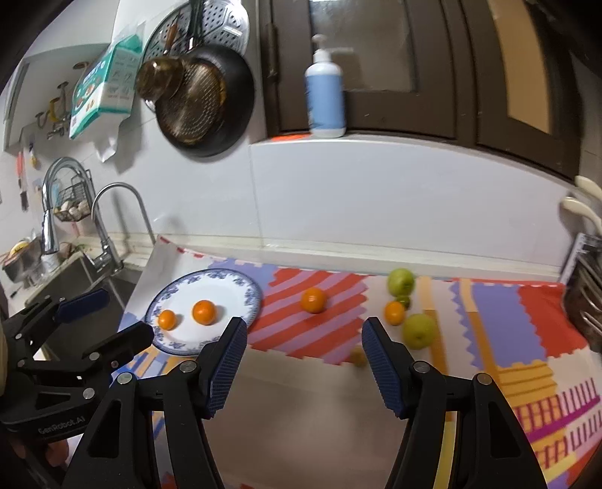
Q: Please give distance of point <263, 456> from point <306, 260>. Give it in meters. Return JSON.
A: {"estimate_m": 0.340}
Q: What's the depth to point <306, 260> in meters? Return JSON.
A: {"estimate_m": 0.443}
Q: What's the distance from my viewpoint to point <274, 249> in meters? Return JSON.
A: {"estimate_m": 0.455}
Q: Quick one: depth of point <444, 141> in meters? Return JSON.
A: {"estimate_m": 0.324}
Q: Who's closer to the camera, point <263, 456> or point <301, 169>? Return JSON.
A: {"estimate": "point <263, 456>"}
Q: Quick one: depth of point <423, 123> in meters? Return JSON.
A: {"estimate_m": 0.323}
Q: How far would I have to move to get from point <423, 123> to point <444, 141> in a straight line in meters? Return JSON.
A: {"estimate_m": 0.050}
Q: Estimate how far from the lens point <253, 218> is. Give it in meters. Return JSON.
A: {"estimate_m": 0.443}
